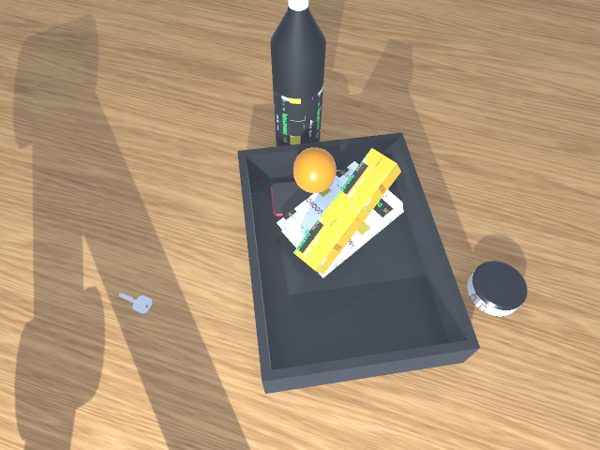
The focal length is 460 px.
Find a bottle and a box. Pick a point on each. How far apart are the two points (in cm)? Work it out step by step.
Bottle: pixel (297, 76), depth ≈ 72.4 cm
Box: pixel (348, 211), depth ≈ 68.0 cm
Difference in the image plane ≈ 22.8 cm
Depth difference = 72.4 - 68.0 = 4.4 cm
Distance = √(difference in the image plane² + depth difference²) = √(22.8² + 4.4²) = 23.2 cm
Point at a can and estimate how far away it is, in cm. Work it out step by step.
Position in the image: (497, 288)
Edge pixels: (478, 307), (515, 269)
Apparent span = √((515 - 478)² + (307 - 269)²) = 53 px
Real span ≈ 8.7 cm
Depth = focal length · real span / apparent span = 460 · 8.7 / 53 = 75.5 cm
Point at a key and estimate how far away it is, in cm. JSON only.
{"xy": [139, 303], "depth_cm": 73.2}
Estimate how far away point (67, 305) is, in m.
0.734
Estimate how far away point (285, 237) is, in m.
0.799
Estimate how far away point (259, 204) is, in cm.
83.5
